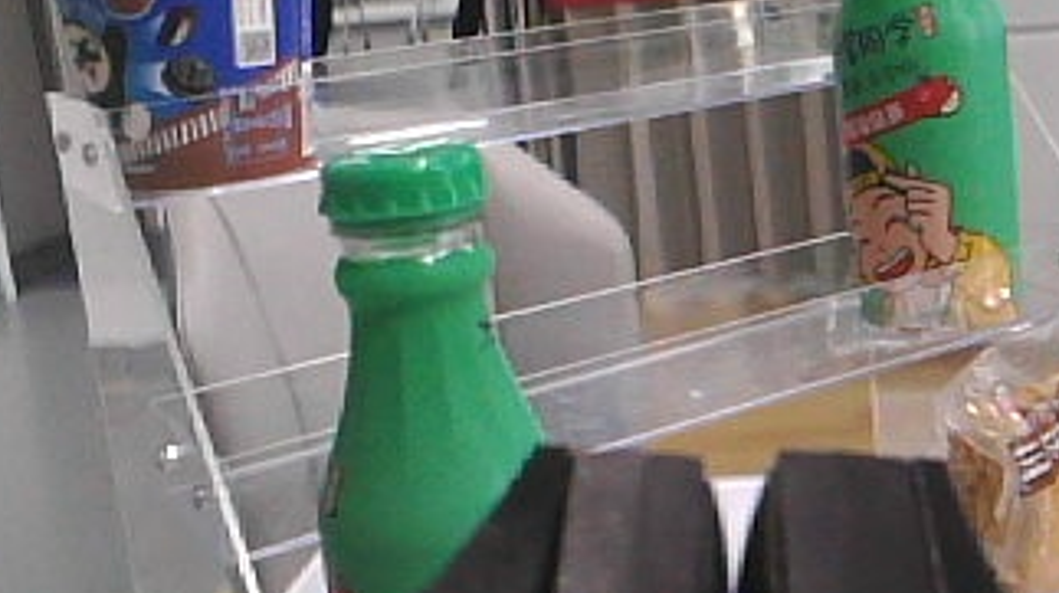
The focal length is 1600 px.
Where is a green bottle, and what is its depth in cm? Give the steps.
Position in the image: (434, 424)
Edges: (345, 402), (526, 402)
Size in pixels = 526 - 345 = 181 px
True size ≈ 4.7 cm
Distance from the camera = focal length · true size / size in pixels = 1600 · 4.7 / 181 = 41.5 cm
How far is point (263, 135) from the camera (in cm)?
50.5
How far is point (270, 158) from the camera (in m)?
0.508
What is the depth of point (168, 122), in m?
0.494
